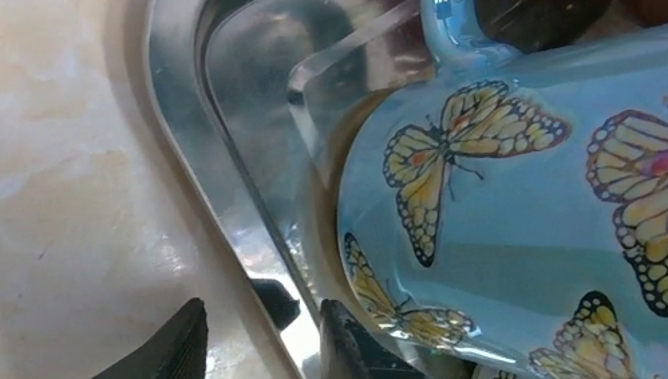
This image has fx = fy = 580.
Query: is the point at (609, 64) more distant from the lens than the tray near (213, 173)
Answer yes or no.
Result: no
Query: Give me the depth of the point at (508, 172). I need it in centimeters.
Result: 13.0 centimeters
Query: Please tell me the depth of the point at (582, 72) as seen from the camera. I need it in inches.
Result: 5.2 inches
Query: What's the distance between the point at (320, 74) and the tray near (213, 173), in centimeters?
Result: 4.7 centimeters
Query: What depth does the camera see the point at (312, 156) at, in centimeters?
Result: 17.1 centimeters
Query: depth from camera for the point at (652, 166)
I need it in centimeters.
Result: 10.9 centimeters
